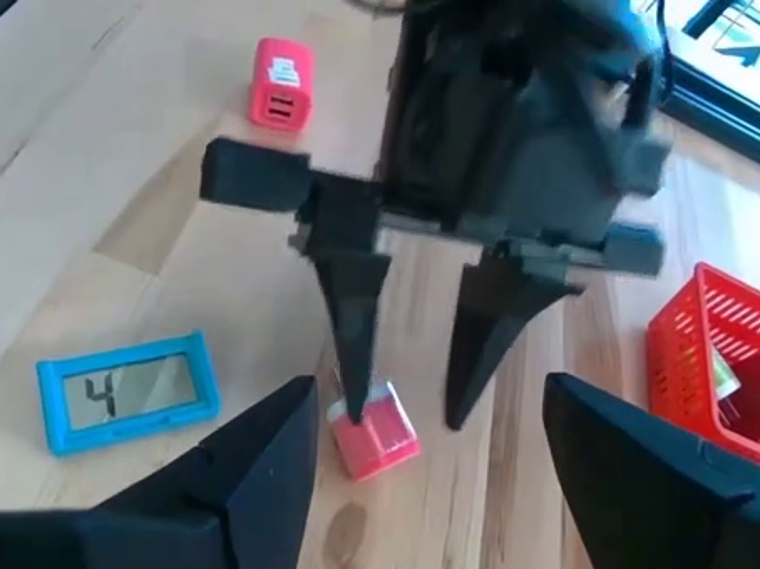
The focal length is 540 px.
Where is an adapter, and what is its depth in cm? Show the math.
Pixel: (375, 439)
Opposite edges: (336, 444), (404, 412)
Size in pixels = sqrt((404 - 336)^2 + (444 - 412)^2) = 75 px
Actual size: about 3.3 cm
Distance = focal length * actual size / size in pixels = 540 * 3.3 / 75 = 23.8 cm
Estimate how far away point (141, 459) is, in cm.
21.6
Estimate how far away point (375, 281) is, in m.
0.197
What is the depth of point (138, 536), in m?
0.042
